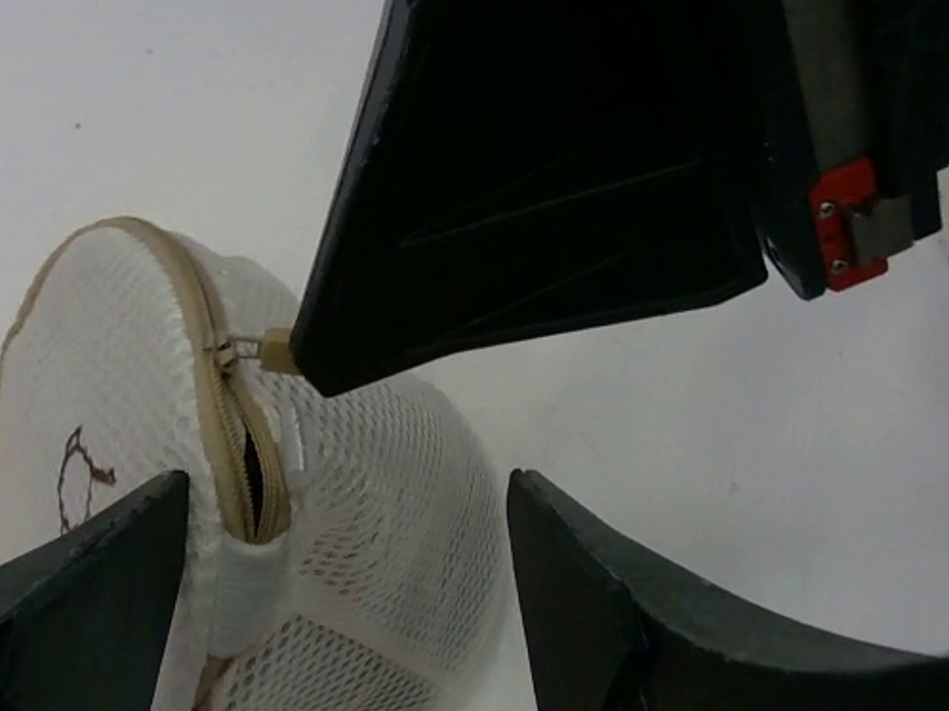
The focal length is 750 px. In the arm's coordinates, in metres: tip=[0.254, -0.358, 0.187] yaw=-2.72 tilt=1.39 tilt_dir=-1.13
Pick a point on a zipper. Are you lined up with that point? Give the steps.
Zipper: pixel (229, 412)
Spot straight below the gripper: (424, 644)
Error right in the image ≈ -0.024 m
Error up in the image ≈ 0.010 m
Image right, in the arm's axes = (cos(yaw), sin(yaw)) = (cos(-2.72), sin(-2.72)) = (-0.912, -0.409)
Image up, in the arm's axes = (-sin(yaw), cos(yaw)) = (0.409, -0.912)
Move = error right · image right + error up · image up = -0.024 · (-0.912, -0.409) + 0.010 · (0.409, -0.912) = (0.026, 0.001) m
New position = tip + move = (0.254, -0.358) + (0.026, 0.001) = (0.280, -0.357) m
Distance to move = √(0.026² + 0.001²) = 0.026 m
Lined up (within 0.02 m)? 0.026 ≥ 0.02, so no
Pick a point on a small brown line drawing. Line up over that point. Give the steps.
Small brown line drawing: pixel (98, 475)
Spot straight below the gripper: (424, 644)
Error right in the image ≈ -0.064 m
Error up in the image ≈ 0.010 m
Image right, in the arm's axes = (cos(yaw), sin(yaw)) = (cos(-2.72), sin(-2.72)) = (-0.912, -0.409)
Image up, in the arm's axes = (-sin(yaw), cos(yaw)) = (0.409, -0.912)
Move = error right · image right + error up · image up = -0.064 · (-0.912, -0.409) + 0.010 · (0.409, -0.912) = (0.062, 0.017) m
New position = tip + move = (0.254, -0.358) + (0.062, 0.017) = (0.316, -0.341) m
Distance to move = √(0.062² + 0.017²) = 0.064 m
Already lined up (within 0.02 m)? 0.064 ≥ 0.02, so no
